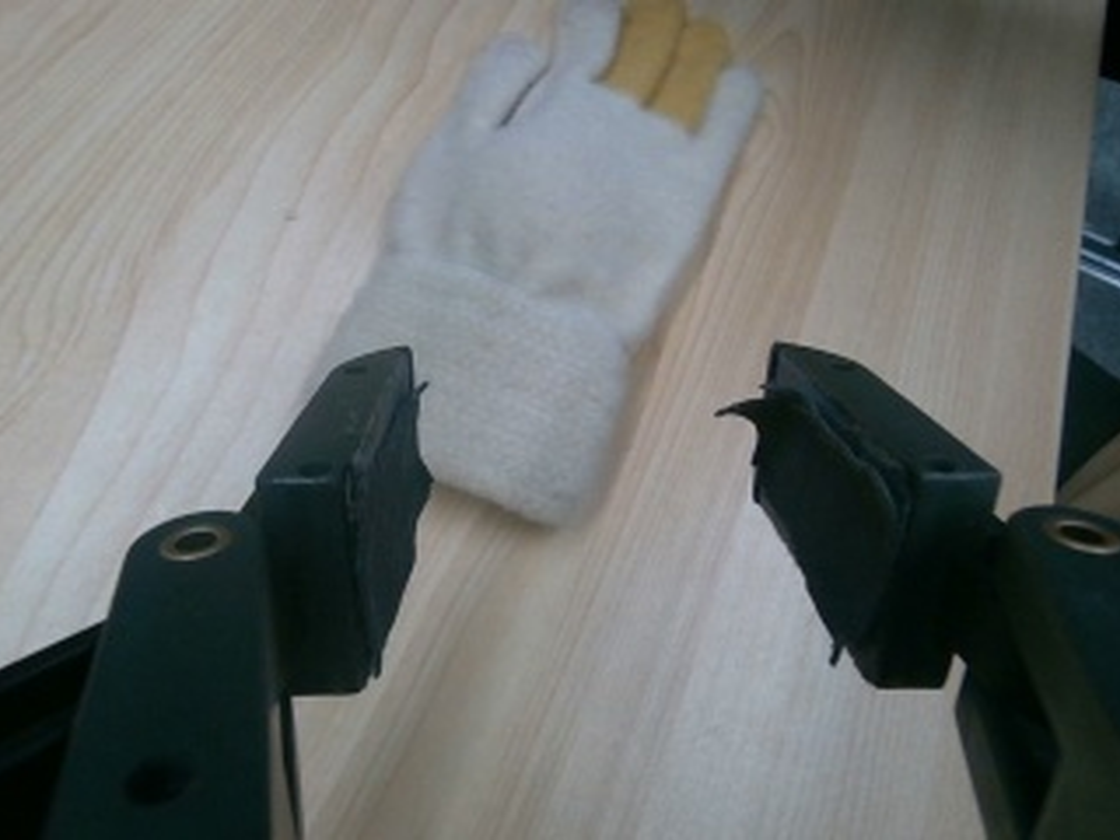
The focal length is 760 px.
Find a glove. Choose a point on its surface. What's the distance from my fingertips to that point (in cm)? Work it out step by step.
Where the fingertips would meet: pixel (604, 470), depth ≈ 11.4 cm
Glove: pixel (558, 197), depth ≈ 20.7 cm
Ahead = object depth − fingertip depth = 20.7 − 11.4 = 9.3 cm
Right of the fingertips ≈ -0.4 cm
Down from the fingertips ≈ -6.8 cm
Straight-line distance = √(ahead² + right² + down²) = √(9.3² + (-0.4)² + (-6.8)²) = 11.5 cm
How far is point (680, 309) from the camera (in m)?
0.227
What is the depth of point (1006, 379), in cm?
23.0
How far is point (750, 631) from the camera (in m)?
0.187
